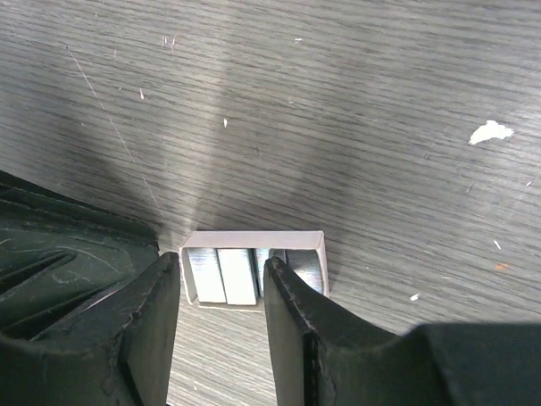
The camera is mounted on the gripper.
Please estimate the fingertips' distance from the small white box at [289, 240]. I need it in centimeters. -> 2.8 centimeters
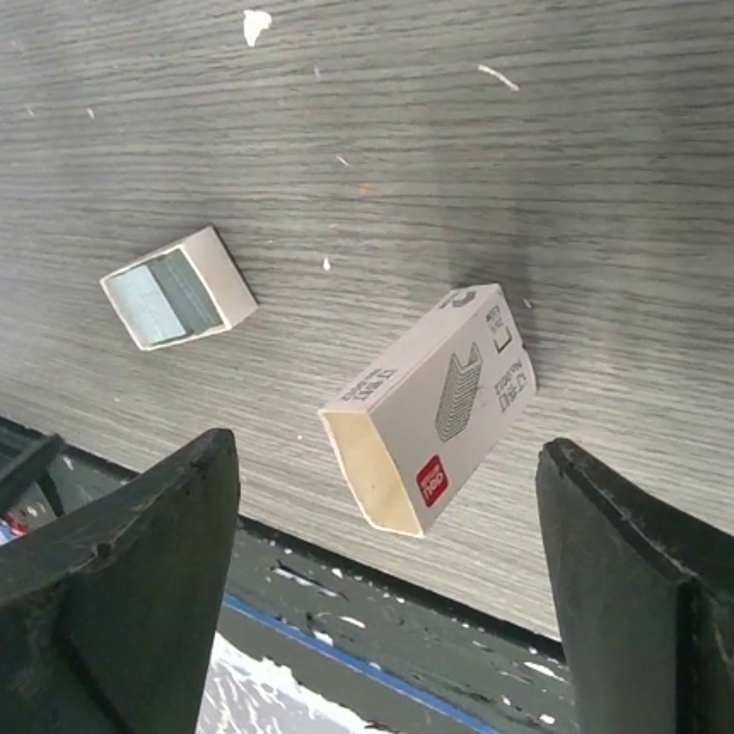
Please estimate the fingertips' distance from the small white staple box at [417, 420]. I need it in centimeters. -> 0.9 centimeters
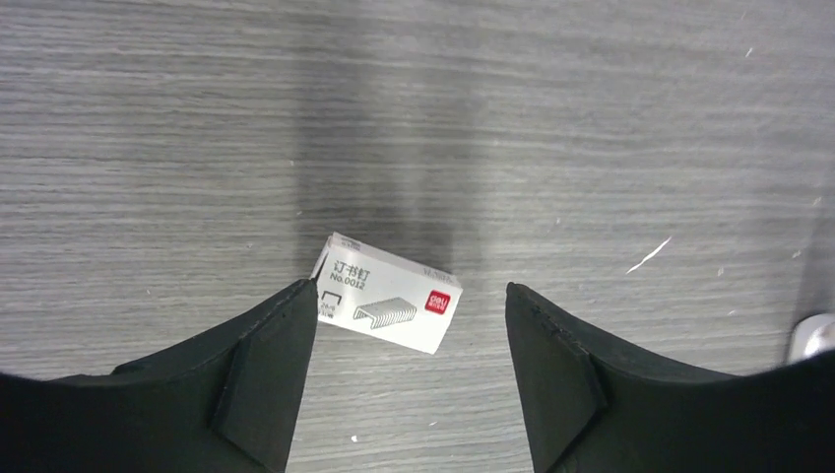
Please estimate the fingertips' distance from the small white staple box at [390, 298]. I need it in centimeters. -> 1.5 centimeters
